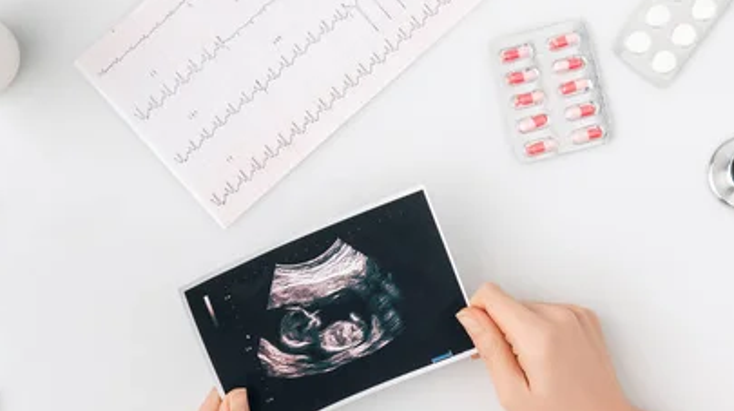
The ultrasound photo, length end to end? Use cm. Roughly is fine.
15 centimetres
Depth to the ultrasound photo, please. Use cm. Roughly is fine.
79 centimetres
